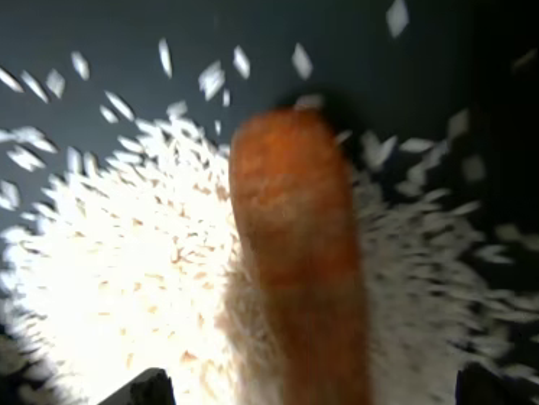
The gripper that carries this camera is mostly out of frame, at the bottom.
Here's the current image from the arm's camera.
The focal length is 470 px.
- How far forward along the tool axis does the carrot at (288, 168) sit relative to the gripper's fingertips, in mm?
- roughly 21 millimetres
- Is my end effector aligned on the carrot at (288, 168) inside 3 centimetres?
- no
